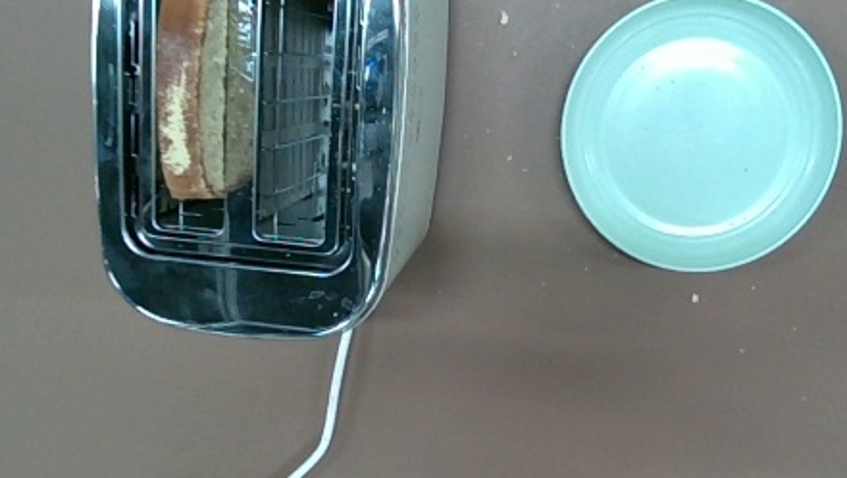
### Check whether the plate at 703,110 measures more than 100 mm from side to side. Answer in JSON.
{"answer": true}

### checking depth order, the plate at 703,110 or the toaster bread at 206,101 nearer the camera? Answer in JSON.
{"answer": "toaster bread"}

